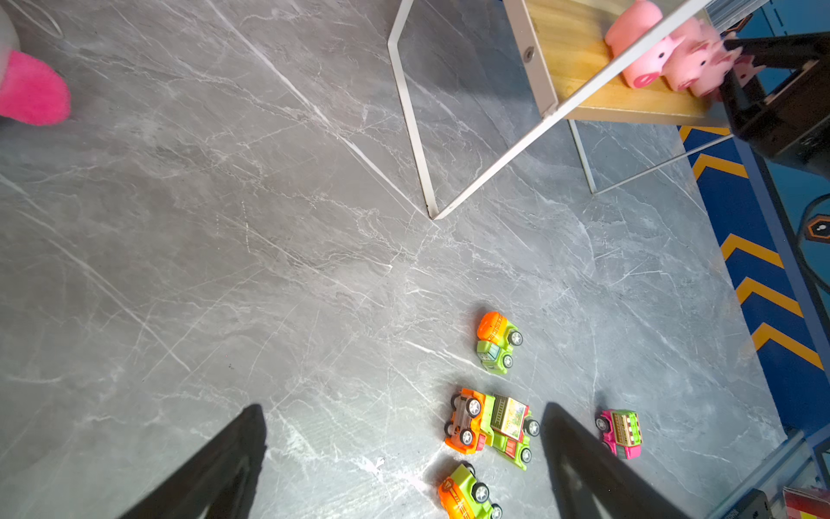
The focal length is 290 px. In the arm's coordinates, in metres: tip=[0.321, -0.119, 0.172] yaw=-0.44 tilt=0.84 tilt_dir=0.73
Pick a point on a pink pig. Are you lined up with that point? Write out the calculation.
Pink pig: pixel (690, 56)
Spot straight below the gripper: (328, 376)
Gap right in the image ~ 0.226 m
Gap up in the image ~ 0.218 m
Image right, in the arm's axes = (cos(yaw), sin(yaw)) = (cos(-0.44), sin(-0.44)) = (0.905, -0.426)
Image up, in the arm's axes = (-sin(yaw), cos(yaw)) = (0.426, 0.905)
Move = gap right * image right + gap up * image up = 0.226 * (0.905, -0.426) + 0.218 * (0.426, 0.905) = (0.297, 0.101) m
New position = tip + move = (0.321, -0.119) + (0.297, 0.101) = (0.618, -0.018) m
Length of the move = sqrt(0.297**2 + 0.101**2) = 0.314 m
Lined up (within 0.02 m)? 0.314 >= 0.02, so no
